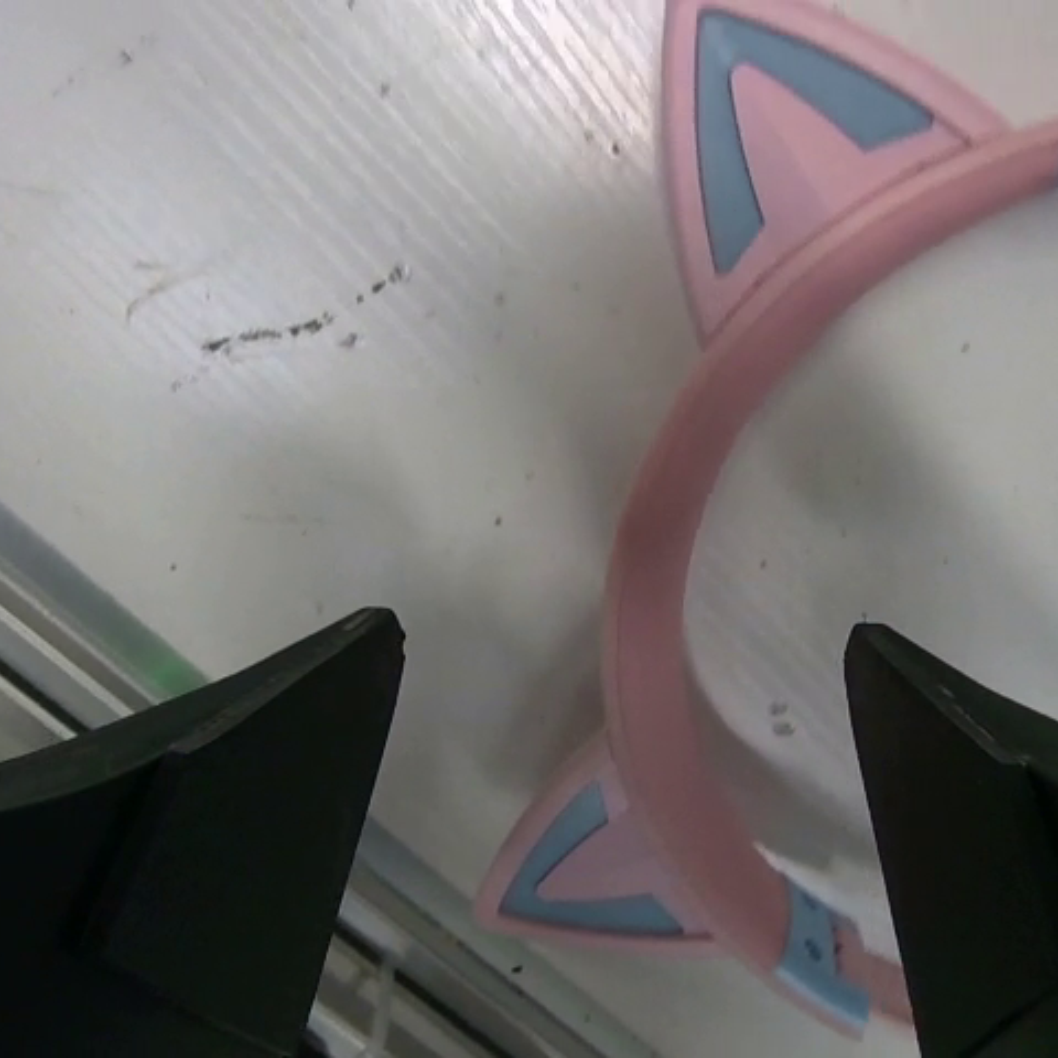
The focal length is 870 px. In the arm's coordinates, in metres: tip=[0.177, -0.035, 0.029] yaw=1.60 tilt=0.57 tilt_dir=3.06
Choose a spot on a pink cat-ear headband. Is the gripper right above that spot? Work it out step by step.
Pink cat-ear headband: at (825, 155)
Going straight down, the gripper lands at: (617, 633)
Gap right in the picture: about 0.030 m
Gap up in the picture: about 0.076 m
Picture right, in the arm's axes = (cos(yaw), sin(yaw)) = (cos(1.60), sin(1.60)) = (-0.029, 1.000)
Picture up, in the arm's axes = (-sin(yaw), cos(yaw)) = (-1.000, -0.029)
Move = gap right * picture right + gap up * picture up = 0.030 * (-0.029, 1.000) + 0.076 * (-1.000, -0.029) = (-0.077, 0.028) m
Goal = tip + move = (0.177, -0.035) + (-0.077, 0.028) = (0.100, -0.007) m
Distance to move = sqrt((-0.077)^2 + 0.028^2) = 0.082 m
Lined up (within 0.02 m)? 0.082 >= 0.02, so no
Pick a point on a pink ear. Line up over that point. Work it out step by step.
Pink ear: at (796, 111)
Going straight down, the gripper lands at: (617, 633)
Gap right in the picture: about 0.026 m
Gap up in the picture: about 0.082 m
Picture right, in the arm's axes = (cos(yaw), sin(yaw)) = (cos(1.60), sin(1.60)) = (-0.029, 1.000)
Picture up, in the arm's axes = (-sin(yaw), cos(yaw)) = (-1.000, -0.029)
Move = gap right * picture right + gap up * picture up = 0.026 * (-0.029, 1.000) + 0.082 * (-1.000, -0.029) = (-0.083, 0.024) m
Goal = tip + move = (0.177, -0.035) + (-0.083, 0.024) = (0.094, -0.011) m
Distance to move = sqrt((-0.083)^2 + 0.024^2) = 0.086 m
Already lined up (within 0.02 m)? 0.086 >= 0.02, so no
